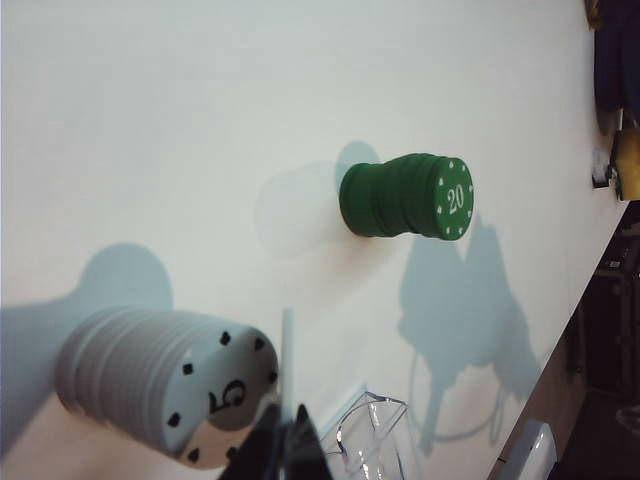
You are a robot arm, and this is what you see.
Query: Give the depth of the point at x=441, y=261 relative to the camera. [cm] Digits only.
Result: 32.1
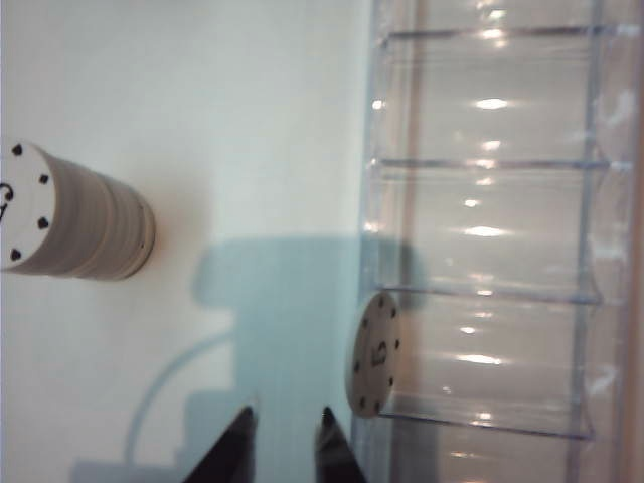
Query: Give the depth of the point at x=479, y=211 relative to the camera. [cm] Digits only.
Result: 15.5
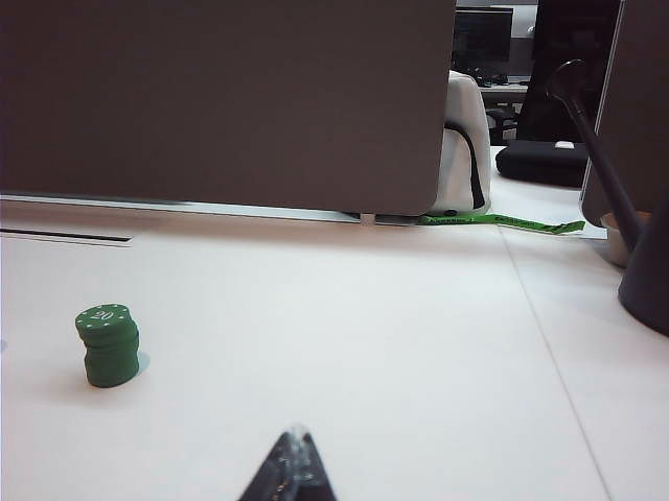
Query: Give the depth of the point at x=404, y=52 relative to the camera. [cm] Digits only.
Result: 63.1
